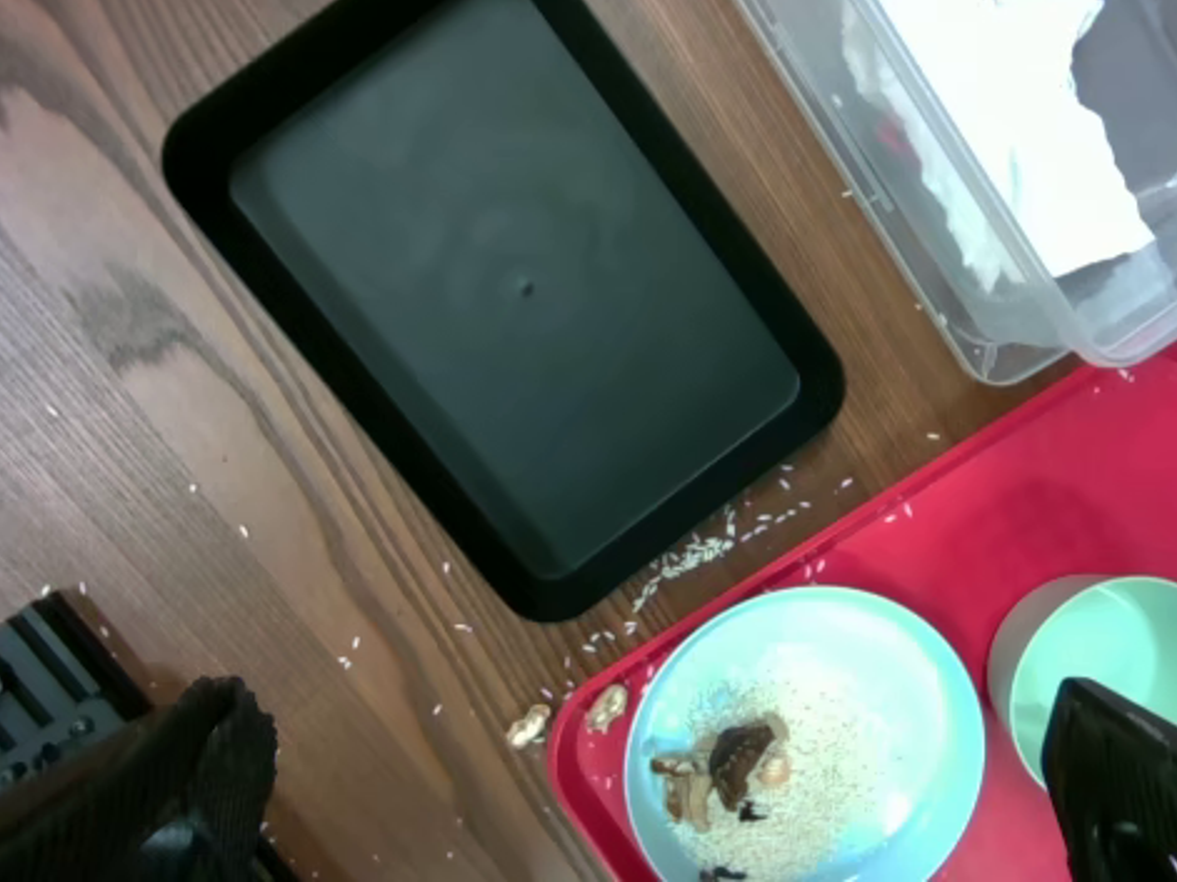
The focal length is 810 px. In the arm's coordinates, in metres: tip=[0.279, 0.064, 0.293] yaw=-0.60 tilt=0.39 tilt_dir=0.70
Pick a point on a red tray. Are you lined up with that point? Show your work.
Red tray: pixel (1120, 480)
Spot straight below the gripper: (589, 451)
Error right in the picture ≈ 0.284 m
Error up in the picture ≈ -0.017 m
Picture right, in the arm's axes = (cos(yaw), sin(yaw)) = (cos(-0.60), sin(-0.60)) = (0.825, -0.565)
Picture up, in the arm's axes = (-sin(yaw), cos(yaw)) = (0.565, 0.825)
Move = error right * picture right + error up * picture up = 0.284 * (0.825, -0.565) + (-0.017) * (0.565, 0.825) = (0.225, -0.174) m
Goal = tip + move = (0.279, 0.064) + (0.225, -0.174) = (0.504, -0.110) m
Length of the move = sqrt(0.225^2 + (-0.174)^2) = 0.284 m
Lined up (within 0.02 m)? 0.284 >= 0.02, so no
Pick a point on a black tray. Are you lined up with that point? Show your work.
Black tray: pixel (443, 186)
Spot straight below the gripper: (589, 451)
Error right in the picture ≈ -0.070 m
Error up in the picture ≈ 0.129 m
Picture right, in the arm's axes = (cos(yaw), sin(yaw)) = (cos(-0.60), sin(-0.60)) = (0.825, -0.565)
Picture up, in the arm's axes = (-sin(yaw), cos(yaw)) = (0.565, 0.825)
Move = error right * picture right + error up * picture up = -0.070 * (0.825, -0.565) + 0.129 * (0.565, 0.825) = (0.015, 0.146) m
Goal = tip + move = (0.279, 0.064) + (0.015, 0.146) = (0.294, 0.210) m
Length of the move = sqrt(0.015^2 + 0.146^2) = 0.147 m
Lined up (within 0.02 m)? 0.147 >= 0.02, so no
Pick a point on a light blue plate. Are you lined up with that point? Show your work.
Light blue plate: pixel (865, 635)
Spot straight below the gripper: (589, 451)
Error right in the picture ≈ 0.142 m
Error up in the picture ≈ -0.096 m
Picture right, in the arm's axes = (cos(yaw), sin(yaw)) = (cos(-0.60), sin(-0.60)) = (0.825, -0.565)
Picture up, in the arm's axes = (-sin(yaw), cos(yaw)) = (0.565, 0.825)
Move = error right * picture right + error up * picture up = 0.142 * (0.825, -0.565) + (-0.096) * (0.565, 0.825) = (0.063, -0.159) m
Goal = tip + move = (0.279, 0.064) + (0.063, -0.159) = (0.342, -0.095) m
Length of the move = sqrt(0.063^2 + (-0.159)^2) = 0.171 m
Lined up (within 0.02 m)? 0.171 >= 0.02, so no
